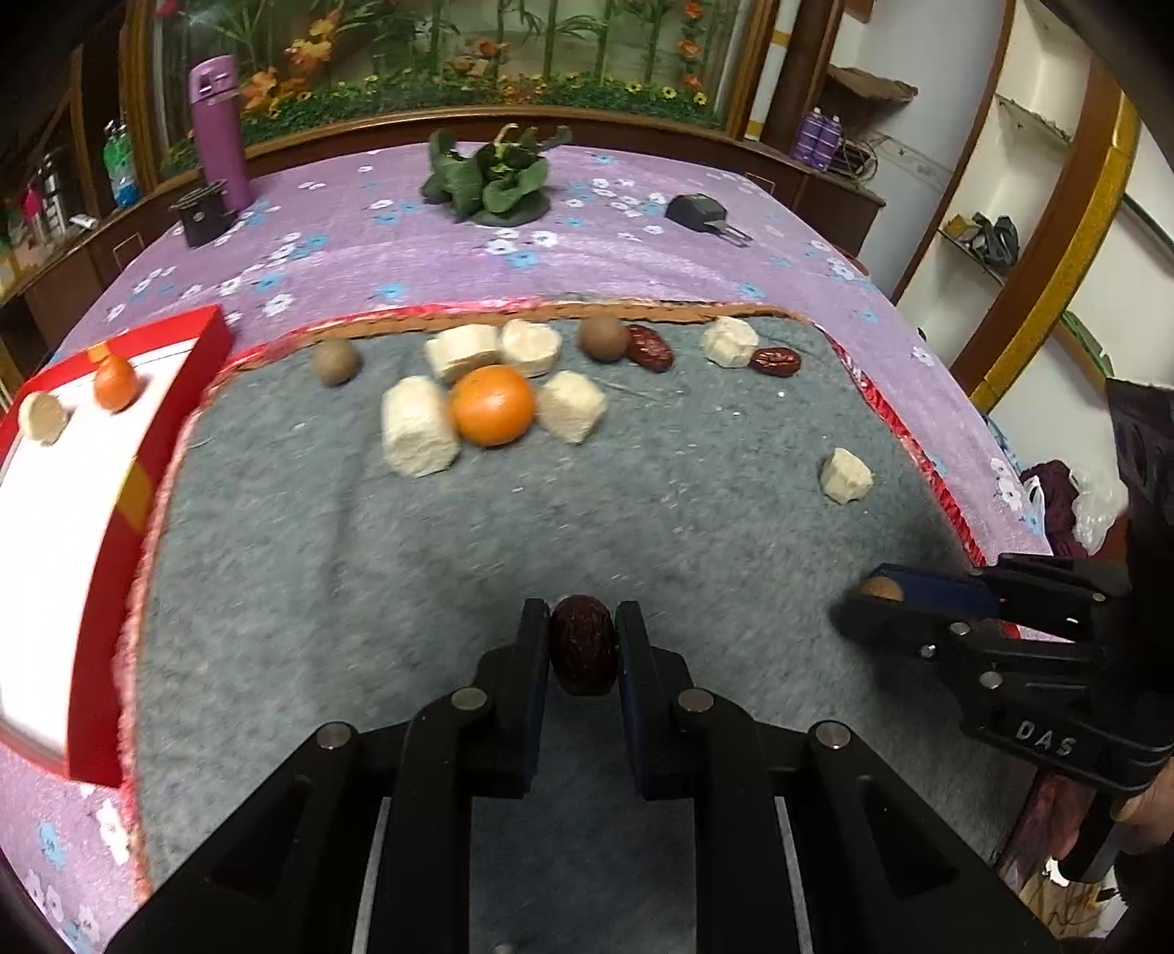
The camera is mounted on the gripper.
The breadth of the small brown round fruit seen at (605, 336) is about 2.4 cm.
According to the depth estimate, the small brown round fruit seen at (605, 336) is 20.3 cm from the camera.
